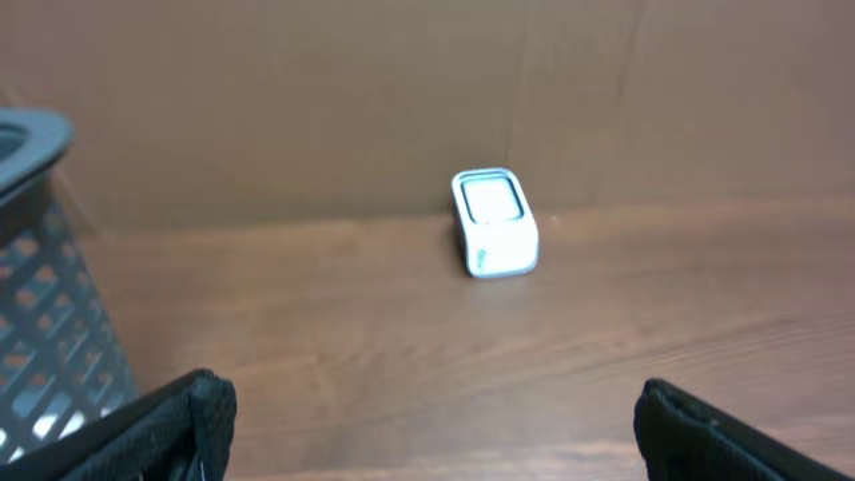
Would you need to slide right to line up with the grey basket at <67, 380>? No
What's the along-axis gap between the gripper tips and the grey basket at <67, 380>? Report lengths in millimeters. Approximately 127 millimeters
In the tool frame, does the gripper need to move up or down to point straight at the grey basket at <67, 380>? Down
